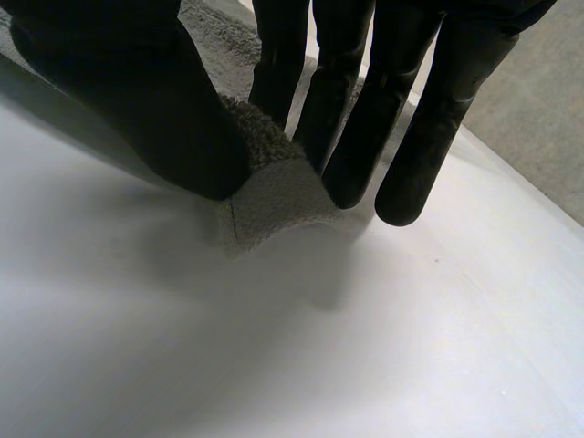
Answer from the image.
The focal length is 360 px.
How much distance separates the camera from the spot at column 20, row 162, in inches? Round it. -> It's about 4 in away.
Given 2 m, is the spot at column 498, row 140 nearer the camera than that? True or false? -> True.
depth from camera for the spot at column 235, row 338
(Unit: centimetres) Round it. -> 9 cm from the camera.
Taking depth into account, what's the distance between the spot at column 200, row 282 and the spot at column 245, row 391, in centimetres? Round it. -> Straight line: 3 cm.
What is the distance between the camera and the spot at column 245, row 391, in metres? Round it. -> 0.08 m from the camera.
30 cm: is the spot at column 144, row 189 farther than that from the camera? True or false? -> False.
